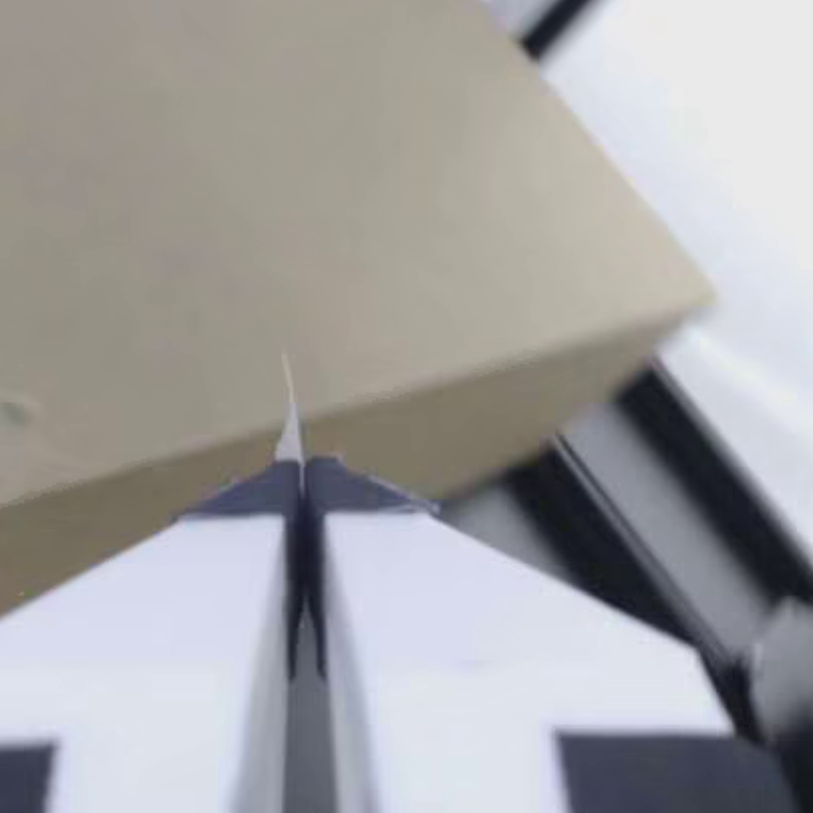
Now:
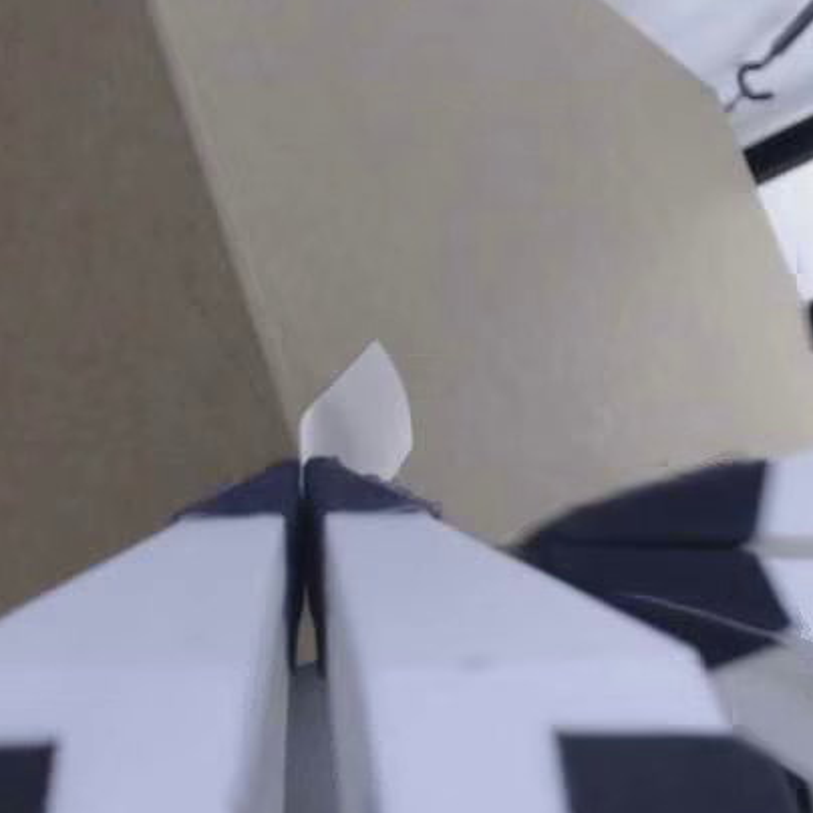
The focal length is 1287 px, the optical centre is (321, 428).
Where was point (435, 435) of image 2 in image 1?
[92, 377]
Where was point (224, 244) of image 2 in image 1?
out of view
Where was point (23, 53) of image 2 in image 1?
out of view
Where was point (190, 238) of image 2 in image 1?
out of view
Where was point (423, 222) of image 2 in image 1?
[64, 202]
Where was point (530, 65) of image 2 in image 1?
[198, 26]
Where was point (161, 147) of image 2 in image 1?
out of view
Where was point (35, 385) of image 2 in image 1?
out of view
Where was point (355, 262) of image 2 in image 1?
out of view
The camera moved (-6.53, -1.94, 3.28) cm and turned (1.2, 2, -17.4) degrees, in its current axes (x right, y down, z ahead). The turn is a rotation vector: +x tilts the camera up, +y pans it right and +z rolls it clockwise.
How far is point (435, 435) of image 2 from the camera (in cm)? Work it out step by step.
Same point in image 1: (92, 377)
Lens distortion: small
With the camera's turn undone = (92, 377) rotated by (-1.2, -2, 17.4) degrees = (68, 330)
Shift in x = 68 - 435 = -367 px
Pixels from centre = 68 - 321 = -253 px
Depth = (focal length × move right - pixels from centre × move ahead) / shift = (1287 × (-6.53) - (-253) × 3.28) / (-367) = (-8404.11 - (-829.84)) / (-367) = -7574.27 / (-367) = 20.6 cm
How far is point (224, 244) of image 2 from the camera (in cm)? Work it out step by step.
Same point in image 1: out of view, so can't triangulate
Estimated depth ≈ 17.7 cm
